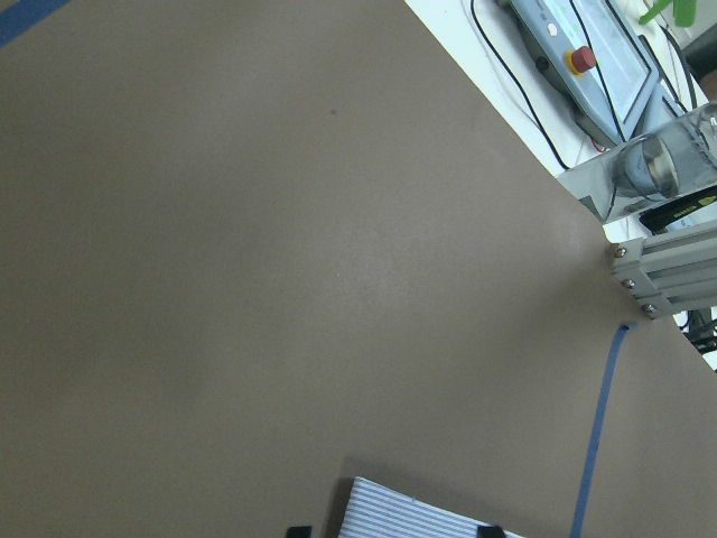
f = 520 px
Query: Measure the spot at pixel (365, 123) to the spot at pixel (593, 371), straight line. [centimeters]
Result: The distance is about 24.0 cm.
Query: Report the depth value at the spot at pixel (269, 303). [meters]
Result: Somewhere near 0.241 m.
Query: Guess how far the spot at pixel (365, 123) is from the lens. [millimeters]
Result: About 301 mm.
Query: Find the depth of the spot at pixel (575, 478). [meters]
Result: Roughly 0.337 m from the viewpoint.
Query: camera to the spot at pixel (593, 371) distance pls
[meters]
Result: 0.377 m from the camera.
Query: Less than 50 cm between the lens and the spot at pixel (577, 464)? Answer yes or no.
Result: yes
